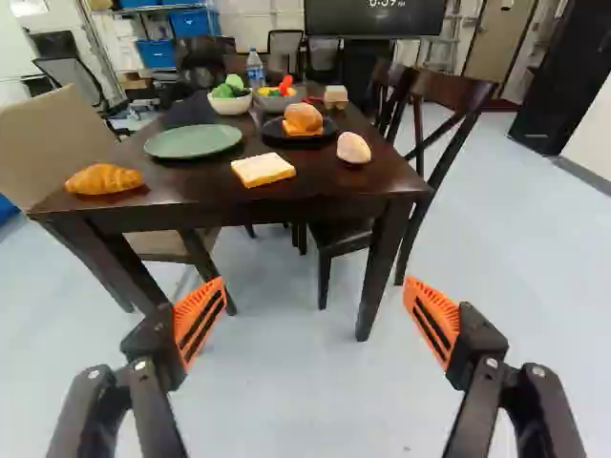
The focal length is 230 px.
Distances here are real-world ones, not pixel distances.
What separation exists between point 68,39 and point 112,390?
17.771 ft

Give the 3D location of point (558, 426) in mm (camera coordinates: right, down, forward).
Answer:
(90, 70, 78)

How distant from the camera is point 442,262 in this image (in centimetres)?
122.2

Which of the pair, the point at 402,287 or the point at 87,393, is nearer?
the point at 87,393

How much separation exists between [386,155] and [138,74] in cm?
444.9

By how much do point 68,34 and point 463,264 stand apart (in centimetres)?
559.3

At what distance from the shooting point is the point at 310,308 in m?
1.031

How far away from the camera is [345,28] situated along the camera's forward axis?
272.0 cm

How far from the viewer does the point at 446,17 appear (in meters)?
3.284

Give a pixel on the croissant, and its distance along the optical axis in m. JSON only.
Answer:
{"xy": [106, 180], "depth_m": 0.435}

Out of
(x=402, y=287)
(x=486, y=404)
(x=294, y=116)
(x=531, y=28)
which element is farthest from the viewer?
(x=531, y=28)

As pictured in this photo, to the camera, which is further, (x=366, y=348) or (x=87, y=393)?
(x=366, y=348)

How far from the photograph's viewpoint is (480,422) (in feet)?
0.271

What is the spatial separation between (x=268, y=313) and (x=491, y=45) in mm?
4993

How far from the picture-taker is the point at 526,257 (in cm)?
125.2

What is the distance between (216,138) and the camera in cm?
67.3

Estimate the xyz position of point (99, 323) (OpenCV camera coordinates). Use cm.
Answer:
(-95.9, 38.1, 98.9)

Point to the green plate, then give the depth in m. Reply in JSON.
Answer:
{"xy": [193, 142], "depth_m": 0.651}

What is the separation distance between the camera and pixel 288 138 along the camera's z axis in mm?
648

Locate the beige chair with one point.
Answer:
(48,134)
